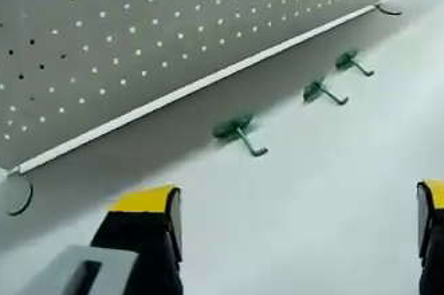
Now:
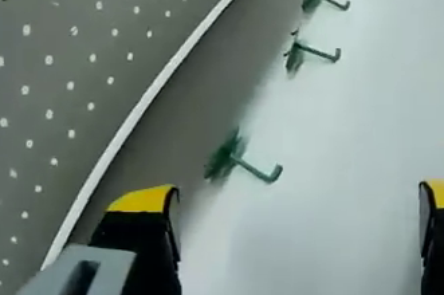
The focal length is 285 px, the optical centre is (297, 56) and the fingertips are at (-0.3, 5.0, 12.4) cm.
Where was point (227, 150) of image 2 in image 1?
[237, 124]
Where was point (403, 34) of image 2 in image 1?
[405, 103]
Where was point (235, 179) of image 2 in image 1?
[233, 146]
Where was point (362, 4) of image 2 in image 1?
[385, 76]
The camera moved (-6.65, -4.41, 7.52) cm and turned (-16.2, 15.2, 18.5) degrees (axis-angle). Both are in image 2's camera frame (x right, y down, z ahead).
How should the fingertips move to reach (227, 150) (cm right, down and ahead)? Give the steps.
Same point in image 1: (237, 124)
Lens distortion: small
Without the rotation = (237, 124) rotated by (16.2, -15.2, -18.5) degrees = (170, 74)
Parallax in y = 74 - 150 = -76 px
Pixels from centre = 74 - 56 = 18 px
Depth = (focal length · move down - pixels from centre · move ahead) / parallax = (285 · (-4.41) - 18 · 7.52) / (-76) = (-1256.85 - 135.36) / (-76) = -1392.21 / (-76) = 18.3 cm
Right of the camera ≈ -4.8 cm
Down from the camera ≈ 6.5 cm
From the fingertips = (right, down, depth) - fingertips = (-4.8, 6.5, 18.3) - (-0.3, 5.0, 12.4) = (-4.5, 1.5, 5.9) cm
Between the fingers? no
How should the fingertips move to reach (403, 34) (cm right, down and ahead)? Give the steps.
Same point in image 1: (405, 103)
Lens distortion: small
Without the rotation = (405, 103) rotated by (16.2, -15.2, -18.5) degrees = (322, -1)
Parallax in x = 322 - 403 = -81 px
Pixels from centre = 322 - 297 = 25 px
Depth = (focal length · move right - pixels from centre · move ahead) / parallax = (285 · (-6.65) - 25 · 7.52) / (-81) = (-1895.25 - 188) / (-81) = -2083.25 / (-81) = 25.7 cm
Right of the camera ≈ 10.1 cm
Down from the camera ≈ -2.1 cm
From the fingertips = (right, down, depth) - fingertips = (10.1, -2.1, 25.7) - (-0.3, 5.0, 12.4) = (10.4, -7.1, 13.3) cm
Between the fingers? no
